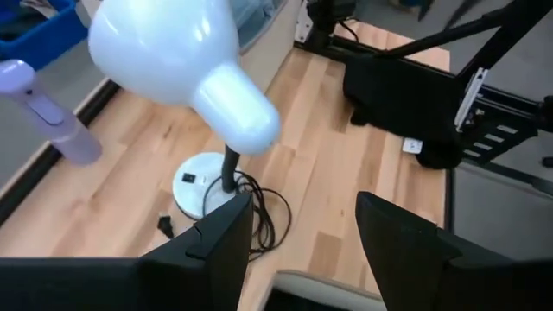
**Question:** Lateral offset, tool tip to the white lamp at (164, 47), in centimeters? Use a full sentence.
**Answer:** The lateral offset of the white lamp at (164, 47) from the gripper fingertips is 9.6 centimeters to the left.

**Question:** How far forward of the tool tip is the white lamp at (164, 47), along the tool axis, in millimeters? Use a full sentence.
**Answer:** The axial distance from the jaws to the white lamp at (164, 47) is 127 millimeters.

